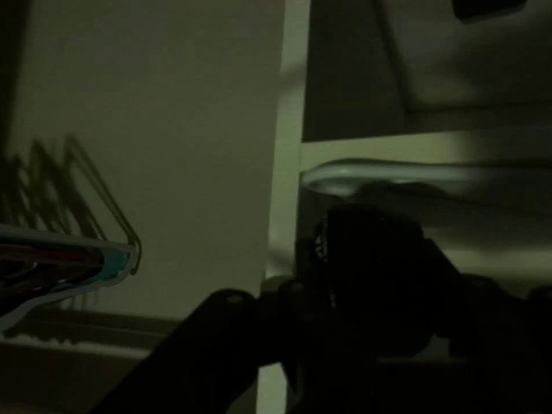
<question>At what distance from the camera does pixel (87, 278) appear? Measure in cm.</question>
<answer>71.0 cm.</answer>
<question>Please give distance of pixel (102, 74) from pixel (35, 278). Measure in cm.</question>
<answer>40.2 cm.</answer>
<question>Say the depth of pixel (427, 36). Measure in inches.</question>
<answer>15.5 in.</answer>
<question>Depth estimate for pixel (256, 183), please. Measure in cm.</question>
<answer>68.4 cm.</answer>
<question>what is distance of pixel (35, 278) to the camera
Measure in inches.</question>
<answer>27.0 in.</answer>
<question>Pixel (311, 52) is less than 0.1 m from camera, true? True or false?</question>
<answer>False.</answer>
